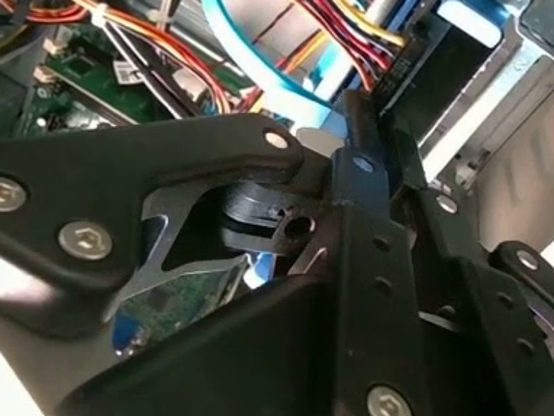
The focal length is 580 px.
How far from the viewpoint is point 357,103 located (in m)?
0.153

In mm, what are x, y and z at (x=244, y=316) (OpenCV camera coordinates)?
(-4, 15, 81)

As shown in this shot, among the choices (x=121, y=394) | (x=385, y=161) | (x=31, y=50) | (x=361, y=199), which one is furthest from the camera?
(x=31, y=50)

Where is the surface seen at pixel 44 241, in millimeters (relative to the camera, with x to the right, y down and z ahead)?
(-29, 4, 75)

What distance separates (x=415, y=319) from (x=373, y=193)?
38 millimetres

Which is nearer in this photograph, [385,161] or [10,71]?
[385,161]

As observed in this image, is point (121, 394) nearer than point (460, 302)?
Yes

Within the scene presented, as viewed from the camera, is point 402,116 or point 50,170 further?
point 402,116

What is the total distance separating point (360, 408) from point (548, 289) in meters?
0.063

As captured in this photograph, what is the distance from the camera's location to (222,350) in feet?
0.243

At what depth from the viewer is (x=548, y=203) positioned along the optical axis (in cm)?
22.2

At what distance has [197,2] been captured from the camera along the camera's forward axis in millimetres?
321

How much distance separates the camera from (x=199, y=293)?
0.419 meters

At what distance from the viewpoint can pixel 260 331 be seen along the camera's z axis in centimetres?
7.9

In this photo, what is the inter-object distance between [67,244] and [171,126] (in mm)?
35

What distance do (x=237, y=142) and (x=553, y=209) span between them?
0.158 m

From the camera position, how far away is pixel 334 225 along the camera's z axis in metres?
0.100

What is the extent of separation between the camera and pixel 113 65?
1.102ft

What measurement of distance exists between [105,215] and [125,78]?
0.249 meters

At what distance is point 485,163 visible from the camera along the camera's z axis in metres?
0.319

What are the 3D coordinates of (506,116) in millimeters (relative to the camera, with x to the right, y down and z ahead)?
(125, -50, 301)

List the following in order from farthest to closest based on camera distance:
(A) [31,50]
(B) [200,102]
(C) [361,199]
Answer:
(A) [31,50] → (B) [200,102] → (C) [361,199]

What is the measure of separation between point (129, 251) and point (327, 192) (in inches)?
1.90
